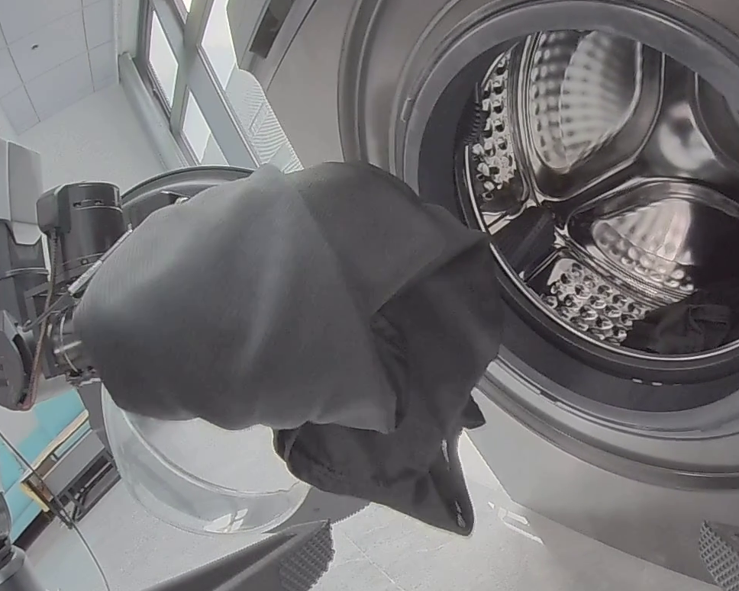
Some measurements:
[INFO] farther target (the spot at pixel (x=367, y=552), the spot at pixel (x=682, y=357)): The spot at pixel (x=367, y=552).
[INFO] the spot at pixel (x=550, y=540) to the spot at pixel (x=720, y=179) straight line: 22 inches.
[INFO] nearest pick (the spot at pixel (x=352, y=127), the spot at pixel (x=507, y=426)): The spot at pixel (x=352, y=127).
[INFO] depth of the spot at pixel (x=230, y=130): 101 inches.
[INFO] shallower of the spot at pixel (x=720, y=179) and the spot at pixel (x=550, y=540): The spot at pixel (x=720, y=179).
